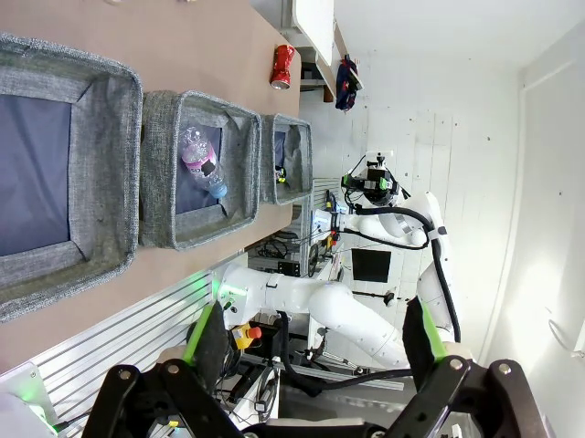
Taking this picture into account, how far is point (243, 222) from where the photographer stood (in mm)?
639

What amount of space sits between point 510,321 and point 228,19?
12.542 ft

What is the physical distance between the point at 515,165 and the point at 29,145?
14.093ft

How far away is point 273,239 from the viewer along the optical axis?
2.244 m

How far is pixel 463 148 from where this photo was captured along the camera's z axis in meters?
3.530

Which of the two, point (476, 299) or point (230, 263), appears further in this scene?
point (476, 299)

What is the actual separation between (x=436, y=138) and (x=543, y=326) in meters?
2.417

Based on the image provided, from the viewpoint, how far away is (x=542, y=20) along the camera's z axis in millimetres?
1795

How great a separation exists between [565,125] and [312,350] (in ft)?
9.733

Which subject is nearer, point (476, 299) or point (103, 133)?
point (103, 133)

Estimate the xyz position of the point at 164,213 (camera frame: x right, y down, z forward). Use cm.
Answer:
(-16.9, -1.4, 40.9)

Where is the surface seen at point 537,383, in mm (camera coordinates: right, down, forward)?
(2147, 1424, 2131)

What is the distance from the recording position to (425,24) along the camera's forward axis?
2548 millimetres

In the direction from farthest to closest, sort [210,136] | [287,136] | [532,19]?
[532,19]
[287,136]
[210,136]

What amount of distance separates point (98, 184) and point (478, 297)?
14.079 feet

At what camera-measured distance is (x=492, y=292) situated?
359.8 centimetres

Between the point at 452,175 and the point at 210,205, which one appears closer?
the point at 210,205

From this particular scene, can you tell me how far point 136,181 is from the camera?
331 millimetres

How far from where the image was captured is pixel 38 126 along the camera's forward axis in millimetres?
264

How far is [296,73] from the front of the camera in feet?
3.442

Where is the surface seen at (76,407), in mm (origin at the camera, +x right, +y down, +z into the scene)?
(-413, 348, 459)

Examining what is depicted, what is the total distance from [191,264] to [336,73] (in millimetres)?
2427

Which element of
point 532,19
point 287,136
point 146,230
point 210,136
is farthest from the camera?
point 532,19
